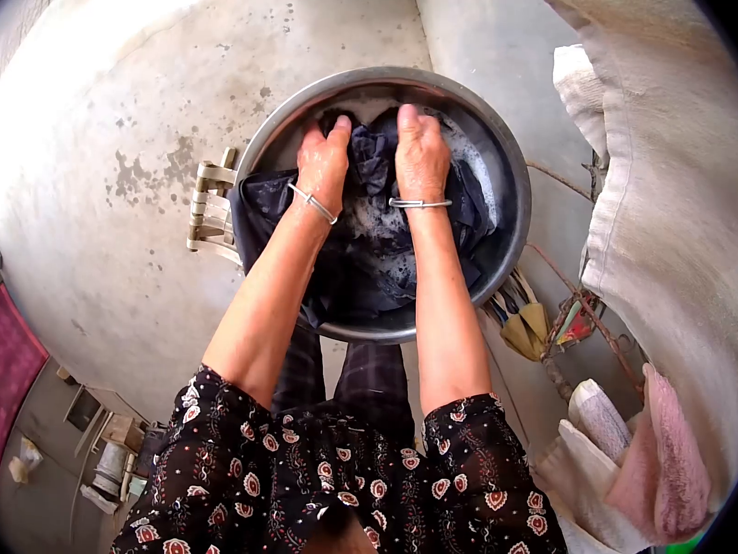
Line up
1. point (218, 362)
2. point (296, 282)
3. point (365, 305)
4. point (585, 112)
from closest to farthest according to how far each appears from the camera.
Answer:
1. point (585, 112)
2. point (218, 362)
3. point (296, 282)
4. point (365, 305)

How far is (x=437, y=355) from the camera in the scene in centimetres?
28.5

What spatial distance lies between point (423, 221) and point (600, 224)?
0.169 m

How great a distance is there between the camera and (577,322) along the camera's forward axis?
0.324 m

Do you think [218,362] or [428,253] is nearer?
[218,362]

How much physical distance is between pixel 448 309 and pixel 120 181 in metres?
1.279

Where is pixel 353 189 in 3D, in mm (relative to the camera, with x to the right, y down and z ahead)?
(-17, -98, 308)

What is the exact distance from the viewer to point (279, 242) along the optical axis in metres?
0.251

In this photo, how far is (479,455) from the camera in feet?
0.638

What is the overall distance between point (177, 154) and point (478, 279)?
3.348 feet

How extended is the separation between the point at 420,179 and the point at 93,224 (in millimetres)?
1561

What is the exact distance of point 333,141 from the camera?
0.259 metres

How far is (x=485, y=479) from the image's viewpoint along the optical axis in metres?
0.171

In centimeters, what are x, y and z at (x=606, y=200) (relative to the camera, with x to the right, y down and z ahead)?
(17.0, -5.3, 14.5)

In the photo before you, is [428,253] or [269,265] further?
[428,253]

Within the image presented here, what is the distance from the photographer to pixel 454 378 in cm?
27.1

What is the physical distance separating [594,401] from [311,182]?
1.093ft

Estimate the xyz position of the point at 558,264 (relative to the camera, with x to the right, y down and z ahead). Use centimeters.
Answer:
(33.6, -2.2, 42.2)

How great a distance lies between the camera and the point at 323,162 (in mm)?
252

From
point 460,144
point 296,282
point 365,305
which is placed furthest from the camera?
point 365,305

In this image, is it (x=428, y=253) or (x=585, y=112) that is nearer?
(x=585, y=112)

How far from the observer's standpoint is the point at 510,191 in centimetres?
31.8

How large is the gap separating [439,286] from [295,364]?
1.382 feet
